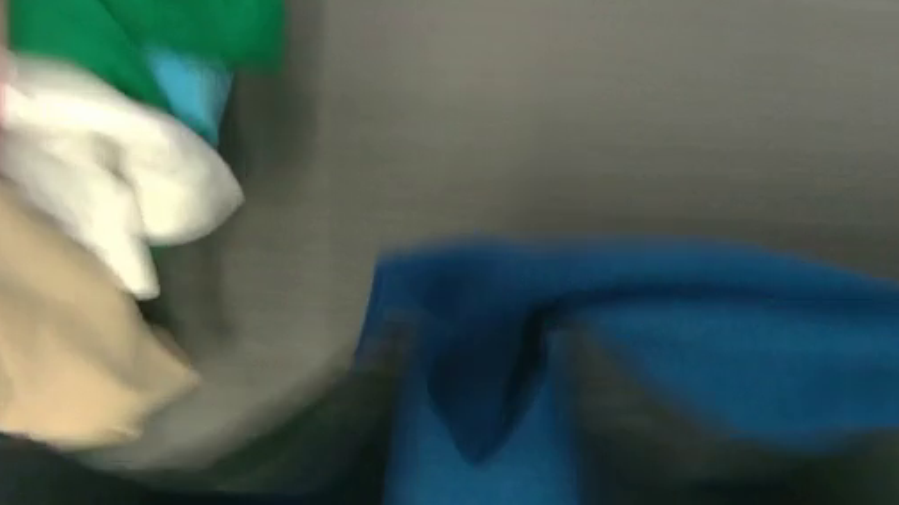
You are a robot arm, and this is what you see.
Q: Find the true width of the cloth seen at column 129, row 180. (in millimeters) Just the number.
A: 59
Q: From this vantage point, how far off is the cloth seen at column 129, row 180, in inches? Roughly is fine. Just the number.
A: 11
